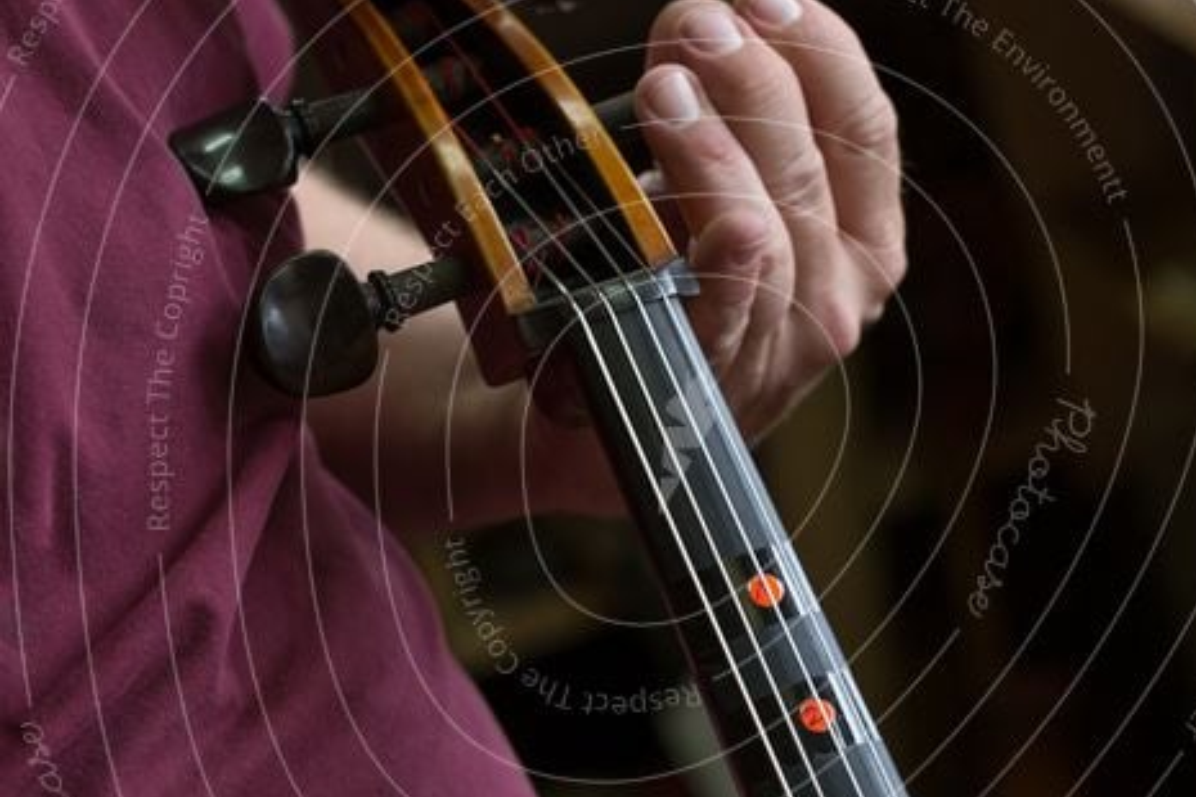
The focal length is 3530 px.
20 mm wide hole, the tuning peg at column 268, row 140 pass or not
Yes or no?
no

